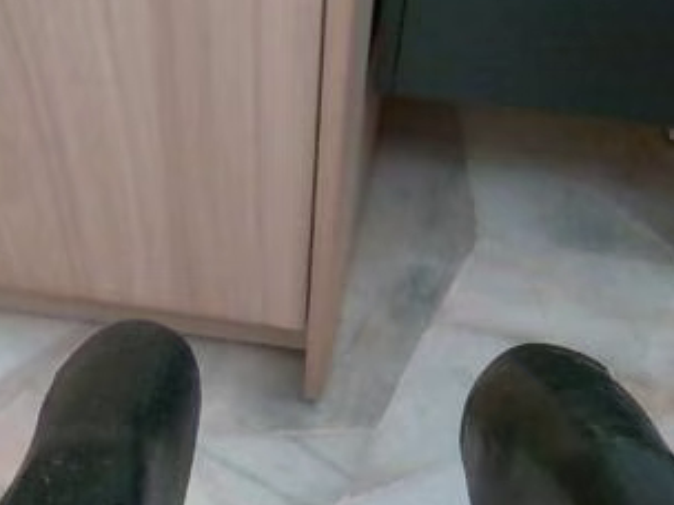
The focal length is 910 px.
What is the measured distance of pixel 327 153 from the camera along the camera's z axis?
0.626m

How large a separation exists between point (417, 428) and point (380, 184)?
35.1 centimetres

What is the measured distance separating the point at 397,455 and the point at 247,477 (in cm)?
13.1

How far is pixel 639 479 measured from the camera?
2.89 inches

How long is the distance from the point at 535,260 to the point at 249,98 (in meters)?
0.471

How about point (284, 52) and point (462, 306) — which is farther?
point (462, 306)

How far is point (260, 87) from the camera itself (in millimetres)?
596

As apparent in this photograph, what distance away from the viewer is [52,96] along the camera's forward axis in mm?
622

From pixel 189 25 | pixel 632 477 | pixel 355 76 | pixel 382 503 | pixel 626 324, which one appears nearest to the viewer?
pixel 632 477

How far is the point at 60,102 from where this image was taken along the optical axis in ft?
2.052

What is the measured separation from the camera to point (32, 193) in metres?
0.684

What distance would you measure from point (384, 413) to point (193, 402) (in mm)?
715

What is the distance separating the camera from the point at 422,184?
1060 millimetres

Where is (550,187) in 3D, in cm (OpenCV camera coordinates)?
(24.5, -7.3, 107.2)

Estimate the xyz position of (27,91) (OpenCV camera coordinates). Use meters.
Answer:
(-0.214, -0.111, 0.622)

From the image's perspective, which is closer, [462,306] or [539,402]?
[539,402]

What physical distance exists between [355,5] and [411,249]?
432mm

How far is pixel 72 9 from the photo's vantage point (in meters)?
0.576

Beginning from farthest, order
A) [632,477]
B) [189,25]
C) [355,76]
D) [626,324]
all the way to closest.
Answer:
[626,324] → [355,76] → [189,25] → [632,477]

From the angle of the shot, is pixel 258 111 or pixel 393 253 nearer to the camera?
pixel 258 111

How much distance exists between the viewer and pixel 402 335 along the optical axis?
87.5cm

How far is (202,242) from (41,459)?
62.9 centimetres

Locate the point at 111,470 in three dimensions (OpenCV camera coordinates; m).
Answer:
(-0.018, 0.017, 0.068)
